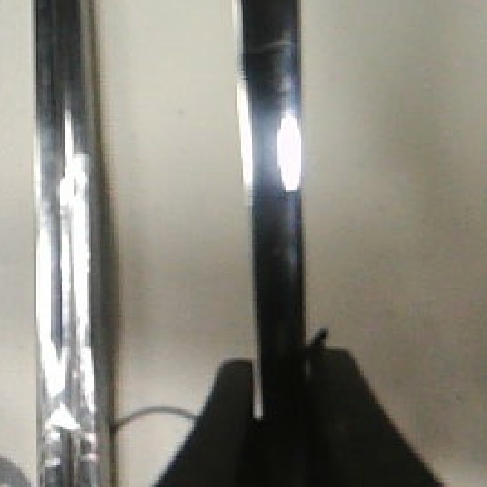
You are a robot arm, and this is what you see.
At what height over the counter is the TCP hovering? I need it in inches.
1.6 inches

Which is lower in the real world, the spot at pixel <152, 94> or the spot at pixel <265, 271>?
The spot at pixel <152, 94>

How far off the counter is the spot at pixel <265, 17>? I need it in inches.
2.1 inches

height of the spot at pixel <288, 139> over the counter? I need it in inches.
1.9 inches

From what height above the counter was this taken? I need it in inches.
6.0 inches

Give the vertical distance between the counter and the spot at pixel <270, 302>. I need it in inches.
1.8 inches

